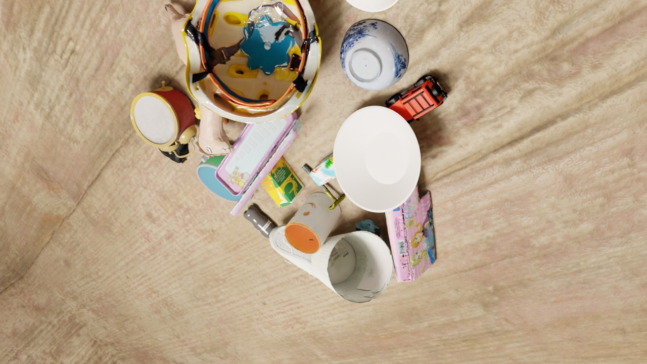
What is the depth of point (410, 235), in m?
0.83
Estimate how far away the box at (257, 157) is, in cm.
87.0
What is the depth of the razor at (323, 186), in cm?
94.0
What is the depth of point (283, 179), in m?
0.94
